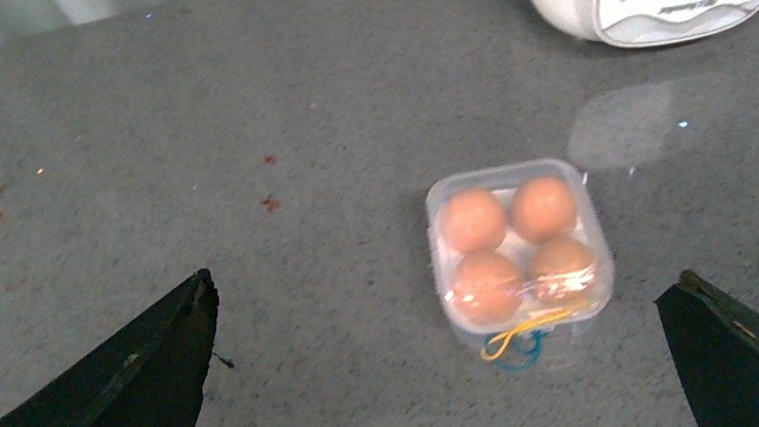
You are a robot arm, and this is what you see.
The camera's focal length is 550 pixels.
> What depth would a depth sensor at the camera report for the egg at x=543, y=207? (in inches) Digits only.
13.3
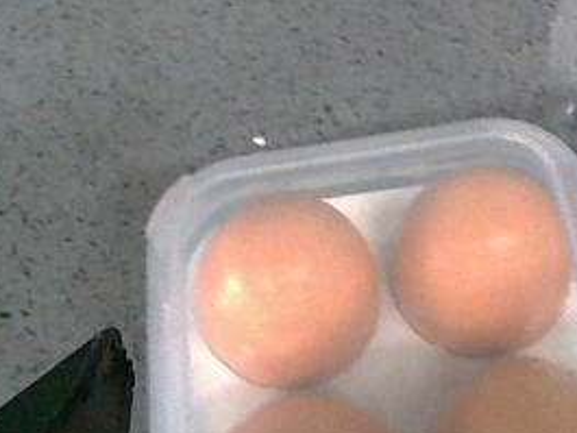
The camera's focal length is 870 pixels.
> What depth would a depth sensor at the camera report for the egg at x=288, y=288? (in inches) Digits only.
7.0
